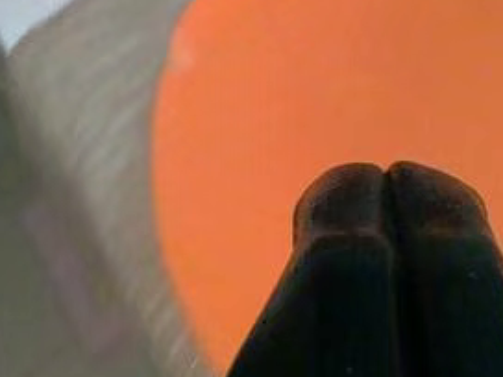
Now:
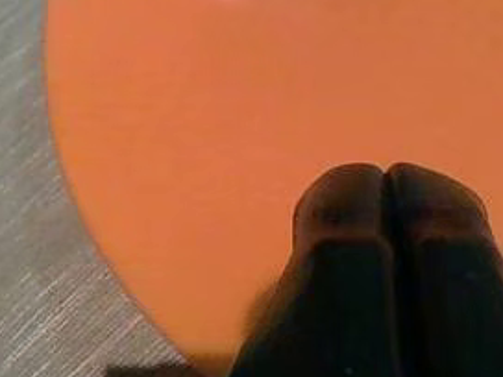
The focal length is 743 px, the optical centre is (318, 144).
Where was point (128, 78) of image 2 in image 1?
[285, 99]
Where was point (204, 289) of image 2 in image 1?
hidden
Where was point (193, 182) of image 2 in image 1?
hidden
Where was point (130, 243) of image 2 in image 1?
hidden
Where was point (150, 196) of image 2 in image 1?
hidden
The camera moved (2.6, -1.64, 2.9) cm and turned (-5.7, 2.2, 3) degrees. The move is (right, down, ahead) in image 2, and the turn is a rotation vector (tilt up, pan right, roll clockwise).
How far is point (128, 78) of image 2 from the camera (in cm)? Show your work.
Match in image 1: (285, 99)
Lens distortion: small
Without the rotation = (285, 99) rotated by (5.7, -2.2, -3) degrees = (252, 27)
Parallax in x = 252 - 128 = 124 px
Pixels from centre = 252 - 318 = -66 px
Depth = (focal length * move right - pixels from centre * move ahead) / parallax = (743 * 2.6 - (-66) * 2.9) / 124 = (1931.8 - (-191.4)) / 124 = 2123.2 / 124 = 17.1 cm
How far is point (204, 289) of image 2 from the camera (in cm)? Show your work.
Match in image 1: hidden, so can't triangulate
Depth ~ 13.3 cm
